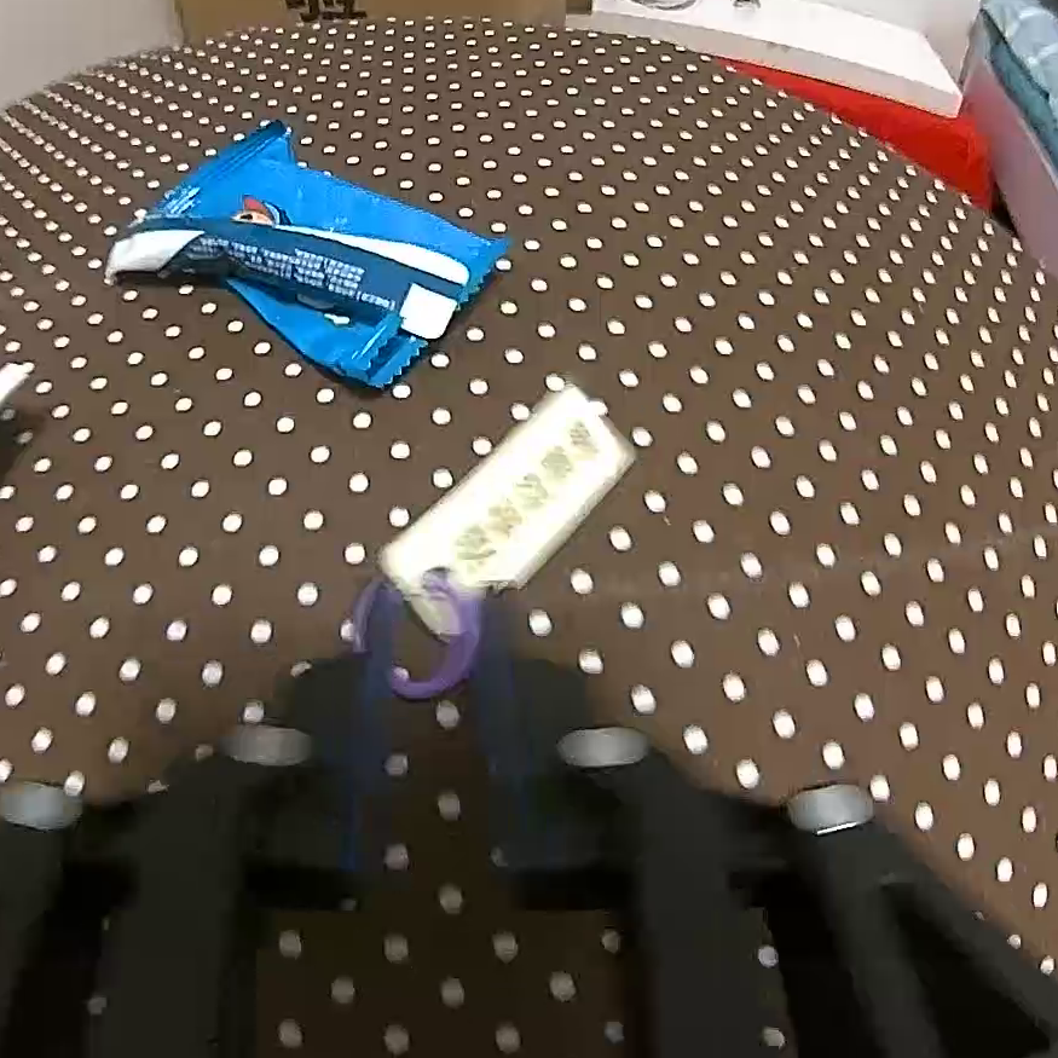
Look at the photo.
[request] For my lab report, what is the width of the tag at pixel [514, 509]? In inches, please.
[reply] 0.9 inches
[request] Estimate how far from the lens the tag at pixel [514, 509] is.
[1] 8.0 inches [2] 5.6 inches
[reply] 2
